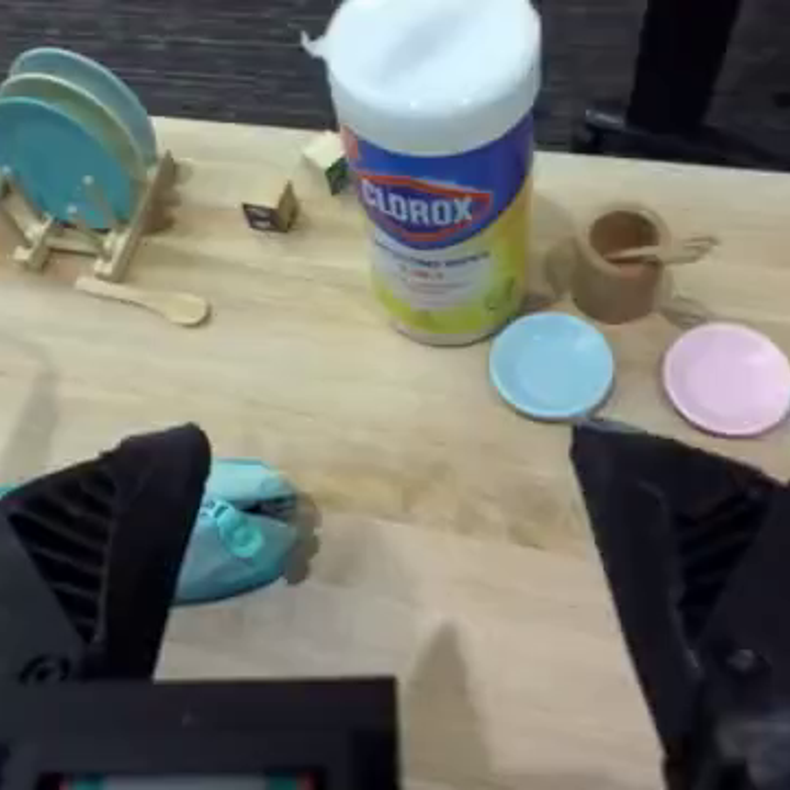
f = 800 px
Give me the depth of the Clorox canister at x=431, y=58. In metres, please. 0.384 metres
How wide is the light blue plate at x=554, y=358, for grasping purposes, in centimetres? 7.9 centimetres
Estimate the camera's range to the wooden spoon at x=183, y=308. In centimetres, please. 59.2 centimetres
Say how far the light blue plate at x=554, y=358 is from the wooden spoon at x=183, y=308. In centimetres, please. 27.0 centimetres
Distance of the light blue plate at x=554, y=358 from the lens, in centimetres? 52.9 centimetres
